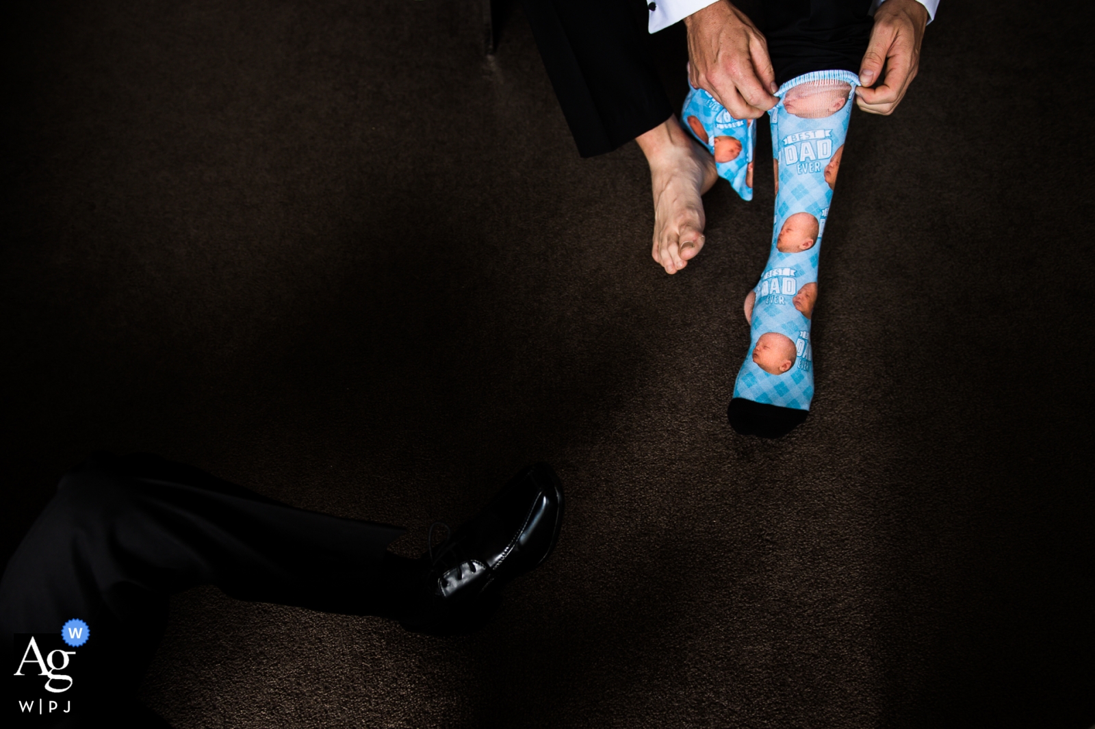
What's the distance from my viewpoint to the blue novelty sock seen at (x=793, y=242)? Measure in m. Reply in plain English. From the lens, the blue novelty sock seen at (x=793, y=242) is about 1.075 m away.
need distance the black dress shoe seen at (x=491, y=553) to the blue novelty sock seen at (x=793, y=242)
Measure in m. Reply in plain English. The estimated distance from the blue novelty sock seen at (x=793, y=242) to the black dress shoe seen at (x=491, y=553) is 0.593 m.
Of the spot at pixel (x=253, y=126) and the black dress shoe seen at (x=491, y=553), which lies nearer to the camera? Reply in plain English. Comparing the spot at pixel (x=253, y=126) with the black dress shoe seen at (x=491, y=553), the nearer to the camera is the black dress shoe seen at (x=491, y=553).
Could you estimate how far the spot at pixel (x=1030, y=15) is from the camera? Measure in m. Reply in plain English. The photo places the spot at pixel (x=1030, y=15) at a depth of 1.362 m.
